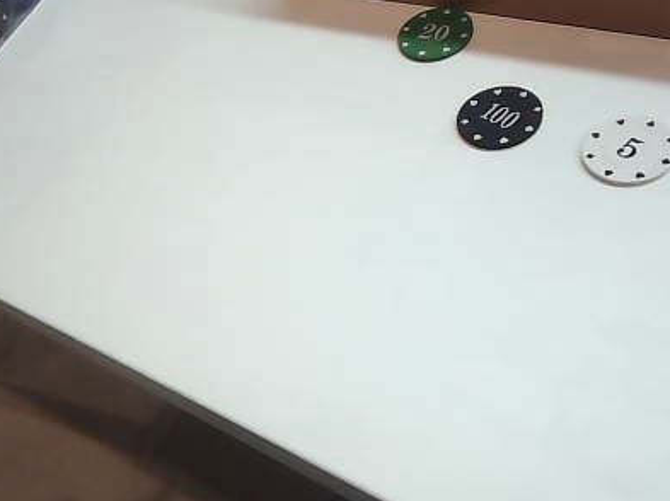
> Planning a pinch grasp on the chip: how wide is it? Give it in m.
Maybe 0.040 meters.
